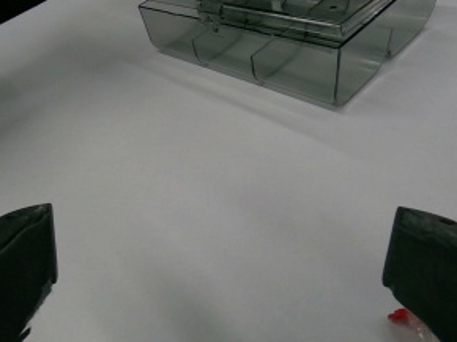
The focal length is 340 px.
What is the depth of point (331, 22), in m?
0.176
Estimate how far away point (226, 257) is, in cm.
16.5
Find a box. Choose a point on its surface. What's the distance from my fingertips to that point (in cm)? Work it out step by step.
Where the fingertips would meet: at (210, 209), depth ≈ 11.2 cm
Box: at (308, 48), depth ≈ 19.0 cm
Forward = object depth − fingertip depth = 19.0 − 11.2 = 7.8 cm
Right of the fingertips ≈ 6.0 cm
Down from the fingertips ≈ -8.5 cm
Distance = √(forward² + right² + down²) = √(7.8² + 6.0² + (-8.5)²) = 13.0 cm
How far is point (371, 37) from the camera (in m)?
0.190
